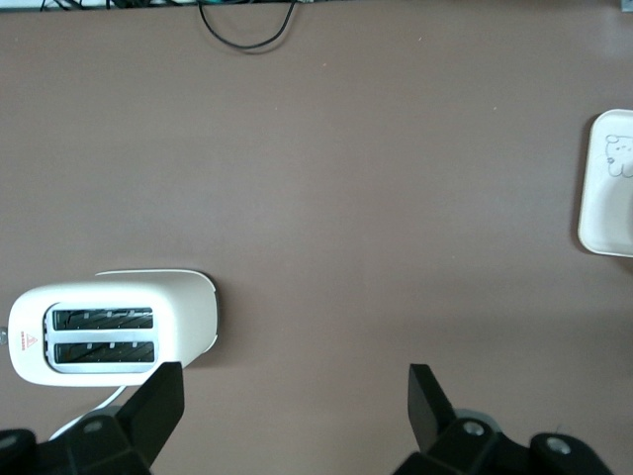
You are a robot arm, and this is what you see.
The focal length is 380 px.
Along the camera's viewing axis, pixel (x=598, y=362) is 59cm out.
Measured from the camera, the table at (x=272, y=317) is 62cm away.
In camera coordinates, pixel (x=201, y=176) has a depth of 62cm.
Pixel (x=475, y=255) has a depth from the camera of 60cm.
